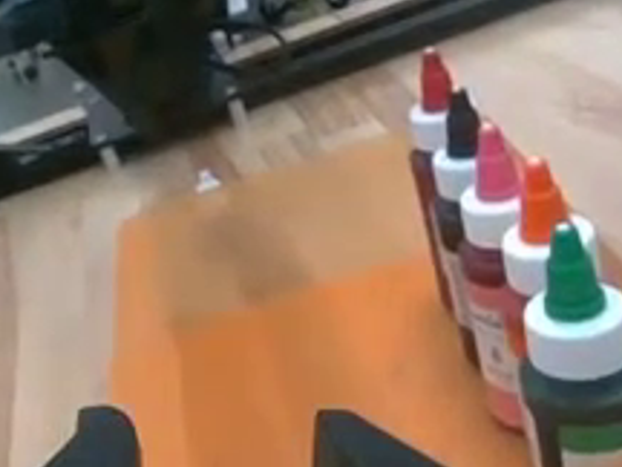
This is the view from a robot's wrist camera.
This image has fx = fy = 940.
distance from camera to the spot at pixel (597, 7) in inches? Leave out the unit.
29.6
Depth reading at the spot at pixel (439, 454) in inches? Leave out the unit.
14.5
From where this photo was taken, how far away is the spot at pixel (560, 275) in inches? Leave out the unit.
10.3
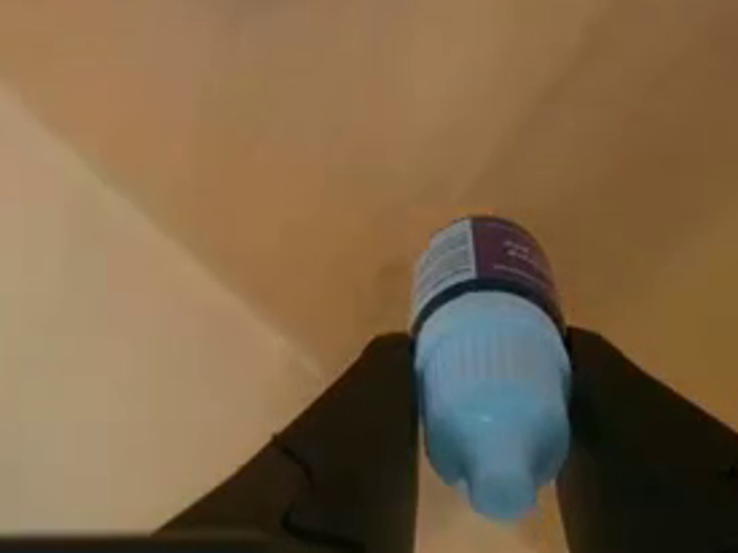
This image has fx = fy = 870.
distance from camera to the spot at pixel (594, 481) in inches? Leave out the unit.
3.3
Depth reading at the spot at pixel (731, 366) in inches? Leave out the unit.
5.5
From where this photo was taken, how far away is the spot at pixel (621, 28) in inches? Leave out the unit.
4.9
